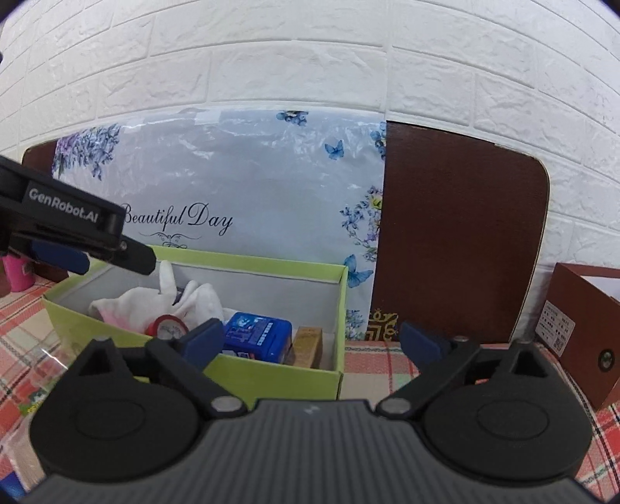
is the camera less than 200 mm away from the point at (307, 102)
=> No.
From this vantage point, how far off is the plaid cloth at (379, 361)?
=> 279 mm.
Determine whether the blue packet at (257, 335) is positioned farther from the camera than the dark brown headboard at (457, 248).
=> No.
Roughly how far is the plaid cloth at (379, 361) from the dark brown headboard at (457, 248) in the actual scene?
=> 144 mm.
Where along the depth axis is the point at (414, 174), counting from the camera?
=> 263 mm.
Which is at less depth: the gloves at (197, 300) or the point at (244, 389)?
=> The point at (244, 389).
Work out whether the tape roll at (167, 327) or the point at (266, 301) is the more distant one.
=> The point at (266, 301).
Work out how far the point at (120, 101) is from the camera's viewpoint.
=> 282 mm.
